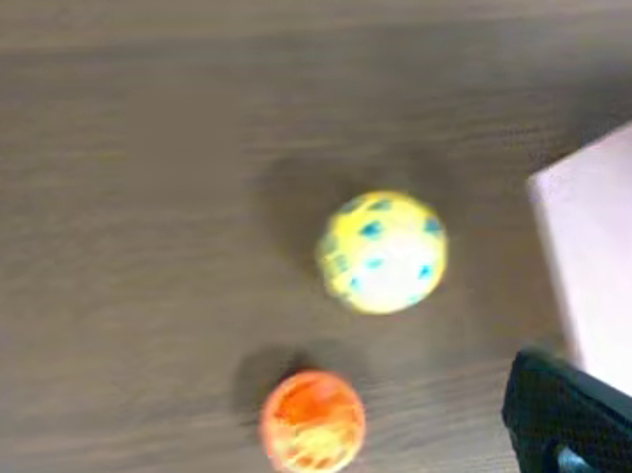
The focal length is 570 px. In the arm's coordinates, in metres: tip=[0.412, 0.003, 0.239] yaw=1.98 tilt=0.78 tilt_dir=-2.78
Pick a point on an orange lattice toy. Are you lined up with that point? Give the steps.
Orange lattice toy: pixel (312, 426)
Spot straight below the gripper: (219, 377)
Offset right in the picture ≈ 0.050 m
Offset up in the picture ≈ -0.024 m
Picture right, in the arm's axes = (cos(yaw), sin(yaw)) = (cos(1.98), sin(1.98)) = (-0.398, 0.917)
Picture up, in the arm's axes = (-sin(yaw), cos(yaw)) = (-0.917, -0.398)
Move = offset right × picture right + offset up × picture up = 0.050 × (-0.398, 0.917) + (-0.024) × (-0.917, -0.398) = (0.002, 0.055) m
New position = tip + move = (0.412, 0.003) + (0.002, 0.055) = (0.414, 0.058) m
Length of the move = √(0.002² + 0.055²) = 0.055 m
Lined up (within 0.02 m)? 0.055 ≥ 0.02, so no
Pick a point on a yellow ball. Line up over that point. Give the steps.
Yellow ball: pixel (382, 245)
Spot straight below the gripper: (219, 377)
Offset right in the picture ≈ 0.082 m
Offset up in the picture ≈ 0.067 m
Picture right, in the arm's axes = (cos(yaw), sin(yaw)) = (cos(1.98), sin(1.98)) = (-0.398, 0.917)
Picture up, in the arm's axes = (-sin(yaw), cos(yaw)) = (-0.917, -0.398)
Move = offset right × picture right + offset up × picture up = 0.082 × (-0.398, 0.917) + 0.067 × (-0.917, -0.398) = (-0.094, 0.049) m
New position = tip + move = (0.412, 0.003) + (-0.094, 0.049) = (0.318, 0.052) m
Length of the move = √((-0.094)² + 0.049²) = 0.106 m
Lined up to begin with (within 0.02 m)? 0.106 ≥ 0.02, so no
